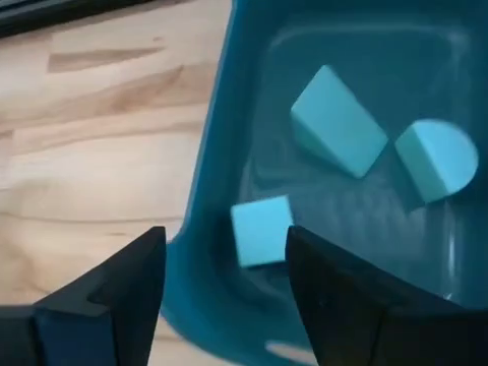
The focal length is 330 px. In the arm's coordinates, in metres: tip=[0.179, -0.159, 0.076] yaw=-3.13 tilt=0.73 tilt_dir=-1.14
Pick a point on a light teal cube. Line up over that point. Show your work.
Light teal cube: pixel (262, 218)
Going straight down, the gripper lands at: (261, 257)
Error right in the picture ≈ 0.001 m
Error up in the picture ≈ 0.020 m
Picture right, in the arm's axes = (cos(yaw), sin(yaw)) = (cos(-3.13), sin(-3.13)) = (-1.000, -0.012)
Picture up, in the arm's axes = (-sin(yaw), cos(yaw)) = (0.012, -1.000)
Move = error right × picture right + error up × picture up = 0.001 × (-1.000, -0.012) + 0.020 × (0.012, -1.000) = (-0.001, -0.020) m
New position = tip + move = (0.179, -0.159) + (-0.001, -0.020) = (0.178, -0.179) m
Length of the move = √((-0.001)² + (-0.020)²) = 0.02002 m
Lined up already (within 0.02 m)? 0.02002 ≥ 0.02, so no
